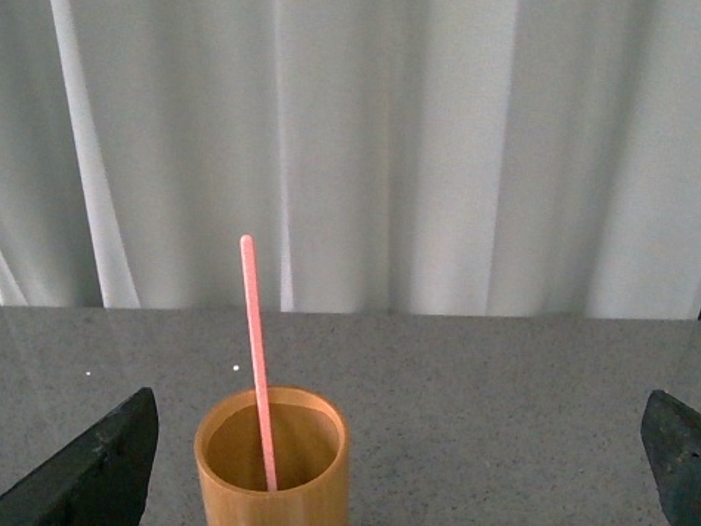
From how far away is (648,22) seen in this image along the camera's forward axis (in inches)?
20.05

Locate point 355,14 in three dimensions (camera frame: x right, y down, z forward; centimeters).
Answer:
(0.4, -20.9, 49.7)

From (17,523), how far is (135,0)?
518 mm

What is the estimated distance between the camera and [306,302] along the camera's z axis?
64.4 cm

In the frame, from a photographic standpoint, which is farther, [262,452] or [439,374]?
[439,374]

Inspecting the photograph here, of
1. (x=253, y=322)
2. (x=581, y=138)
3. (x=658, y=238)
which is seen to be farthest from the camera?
(x=658, y=238)

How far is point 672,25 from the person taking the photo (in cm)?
50.5

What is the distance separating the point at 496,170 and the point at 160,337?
1.227 feet

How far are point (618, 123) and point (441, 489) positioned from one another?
0.37 metres

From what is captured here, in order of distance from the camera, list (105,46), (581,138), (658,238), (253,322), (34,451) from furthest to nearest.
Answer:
(658,238)
(581,138)
(105,46)
(34,451)
(253,322)

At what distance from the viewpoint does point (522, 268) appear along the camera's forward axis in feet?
2.01

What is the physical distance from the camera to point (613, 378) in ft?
1.80

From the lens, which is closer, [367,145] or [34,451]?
[34,451]

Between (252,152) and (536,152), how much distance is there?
0.902ft

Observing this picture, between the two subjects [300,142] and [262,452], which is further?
[300,142]

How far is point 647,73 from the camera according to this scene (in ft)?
1.73

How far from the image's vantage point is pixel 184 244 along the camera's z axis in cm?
62.4

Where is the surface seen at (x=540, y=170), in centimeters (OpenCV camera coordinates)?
(17.9, -8.7, 55.9)

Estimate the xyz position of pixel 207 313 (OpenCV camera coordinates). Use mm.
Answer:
(-157, 56, 643)

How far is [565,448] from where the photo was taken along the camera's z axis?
473mm

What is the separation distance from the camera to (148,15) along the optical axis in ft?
1.66

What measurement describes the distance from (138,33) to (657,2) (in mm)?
443

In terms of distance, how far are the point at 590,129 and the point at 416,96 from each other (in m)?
0.17
